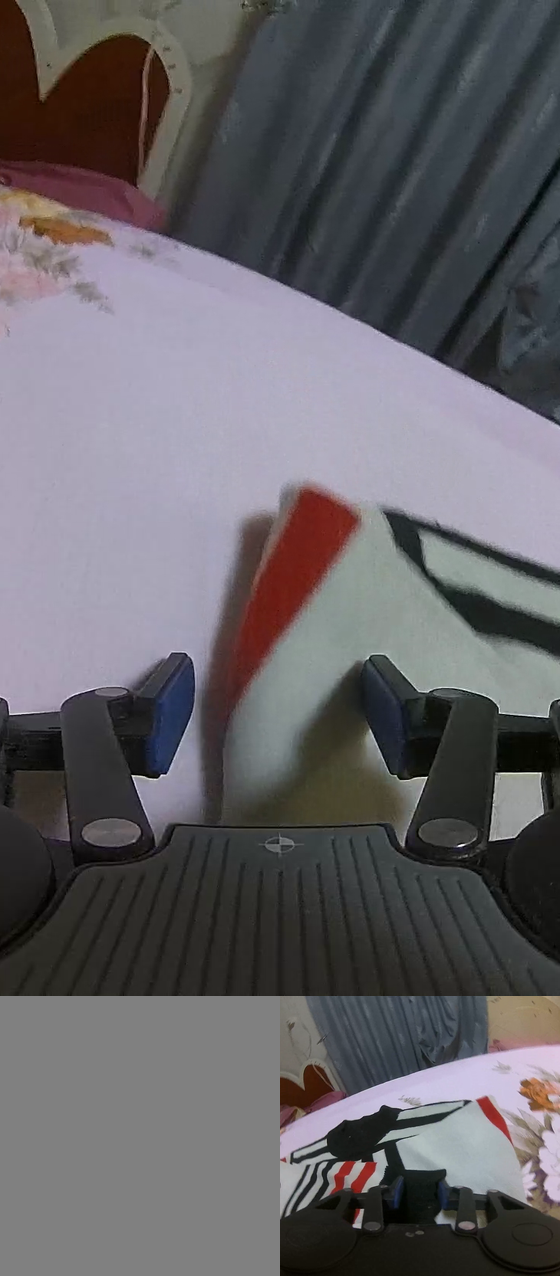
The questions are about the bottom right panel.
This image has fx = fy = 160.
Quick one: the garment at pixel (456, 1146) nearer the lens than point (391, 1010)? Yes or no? yes
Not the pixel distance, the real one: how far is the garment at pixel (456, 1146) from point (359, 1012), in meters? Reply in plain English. The real-world distance between the garment at pixel (456, 1146) and point (359, 1012) is approximately 1.399 meters.
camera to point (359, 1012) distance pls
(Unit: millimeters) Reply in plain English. The distance from the camera to point (359, 1012) is 961 millimeters.
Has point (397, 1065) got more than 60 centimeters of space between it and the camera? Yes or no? yes
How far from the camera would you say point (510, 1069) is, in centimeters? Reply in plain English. In this image, the depth of point (510, 1069) is roughly 30.2 centimeters.
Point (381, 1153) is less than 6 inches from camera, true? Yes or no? no
